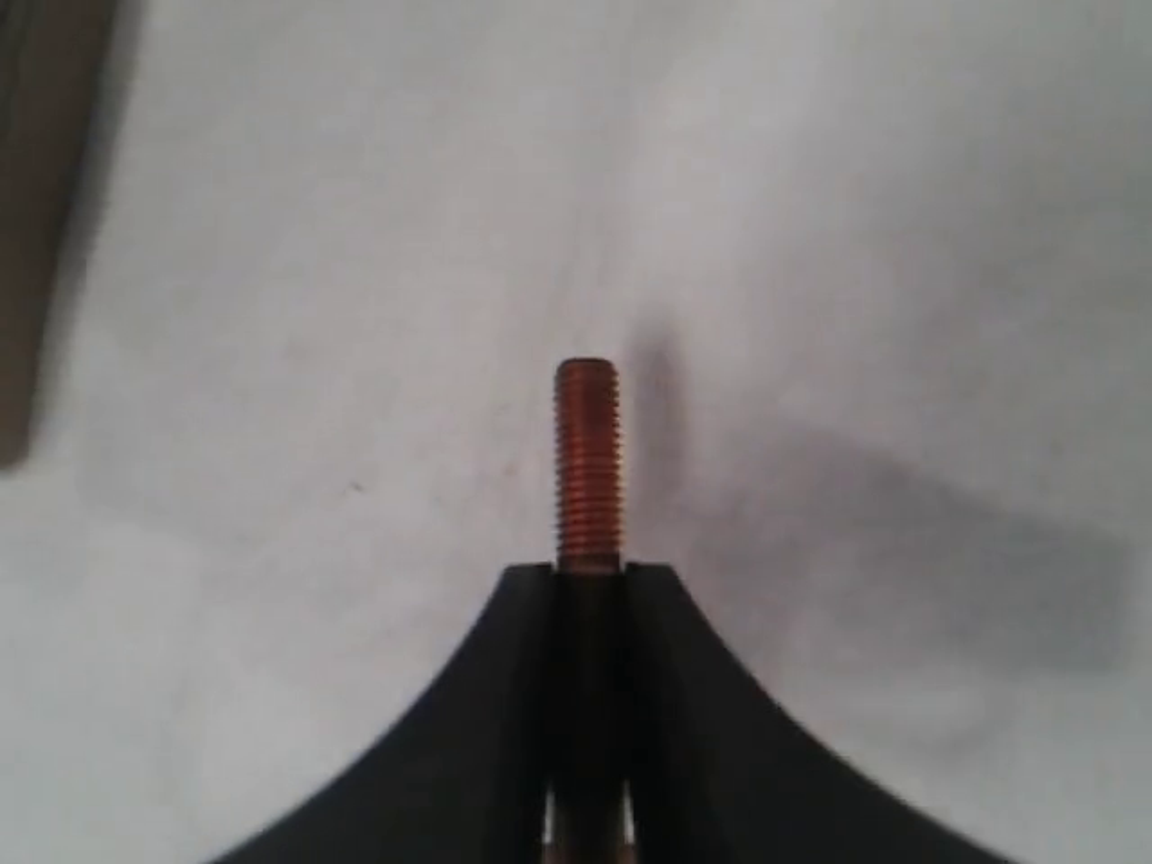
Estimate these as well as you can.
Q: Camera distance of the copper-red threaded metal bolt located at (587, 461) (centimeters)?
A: ~11.7 cm
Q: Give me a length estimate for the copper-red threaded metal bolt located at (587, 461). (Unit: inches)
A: ~1.1 in
